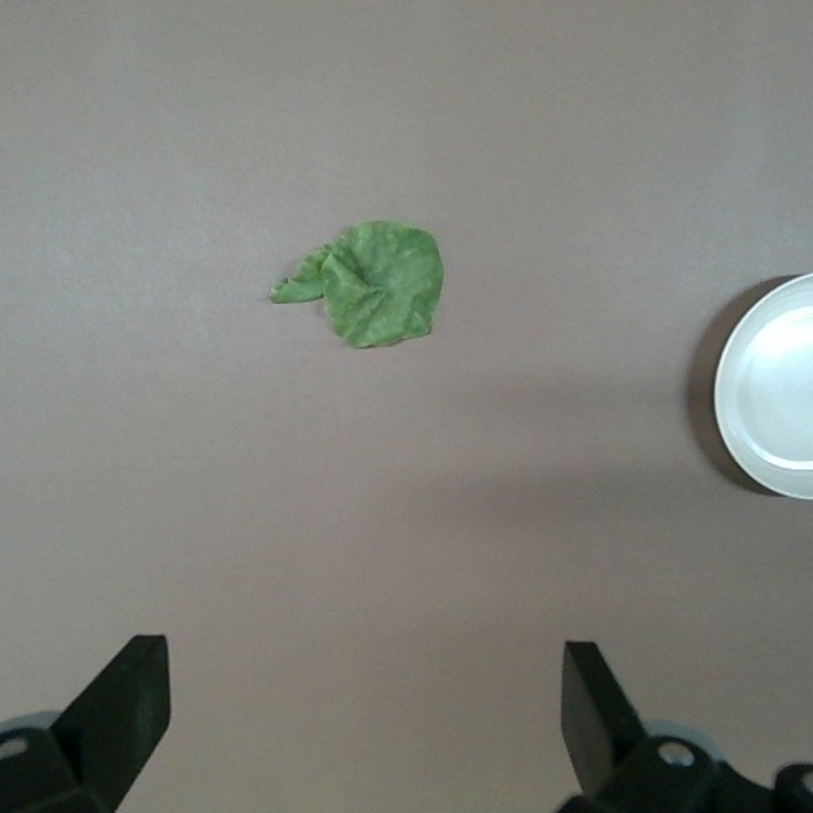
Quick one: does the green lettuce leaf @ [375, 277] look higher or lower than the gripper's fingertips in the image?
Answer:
higher
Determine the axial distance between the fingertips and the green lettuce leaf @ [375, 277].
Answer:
0.407 meters
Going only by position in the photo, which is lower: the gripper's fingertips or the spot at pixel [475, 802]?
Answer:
the spot at pixel [475, 802]
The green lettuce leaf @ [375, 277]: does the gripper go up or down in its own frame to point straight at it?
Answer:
up
